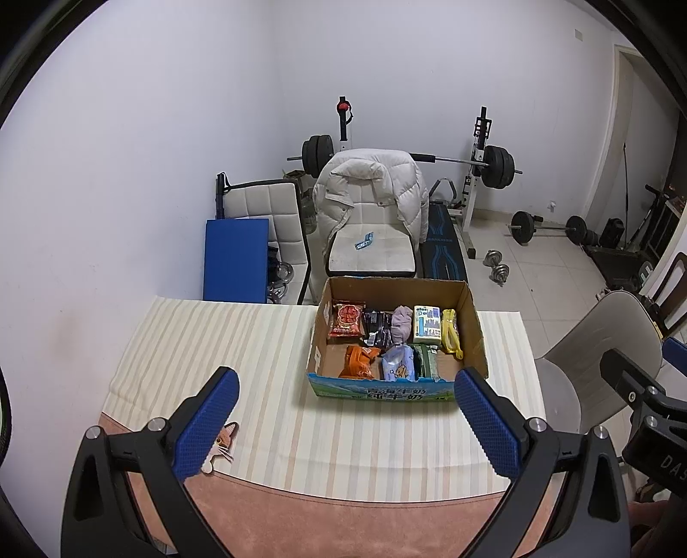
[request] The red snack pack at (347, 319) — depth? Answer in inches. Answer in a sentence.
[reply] Looking through the camera, the red snack pack at (347, 319) is about 22.7 inches away.
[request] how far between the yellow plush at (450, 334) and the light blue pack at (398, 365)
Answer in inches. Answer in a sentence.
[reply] The light blue pack at (398, 365) lies at a distance from the yellow plush at (450, 334) of about 5.3 inches.
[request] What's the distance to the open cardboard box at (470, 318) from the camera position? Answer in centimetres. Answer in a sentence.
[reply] In this image, the depth of the open cardboard box at (470, 318) is roughly 50.3 centimetres.
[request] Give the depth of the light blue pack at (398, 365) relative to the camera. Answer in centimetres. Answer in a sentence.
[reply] The distance between the lens and the light blue pack at (398, 365) is 48.7 centimetres.
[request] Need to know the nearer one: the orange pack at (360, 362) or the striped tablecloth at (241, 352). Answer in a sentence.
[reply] In the depth comparison of the orange pack at (360, 362) and the striped tablecloth at (241, 352), the closer one is the orange pack.
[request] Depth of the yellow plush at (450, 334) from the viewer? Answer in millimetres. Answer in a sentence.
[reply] Looking through the camera, the yellow plush at (450, 334) is about 524 millimetres away.
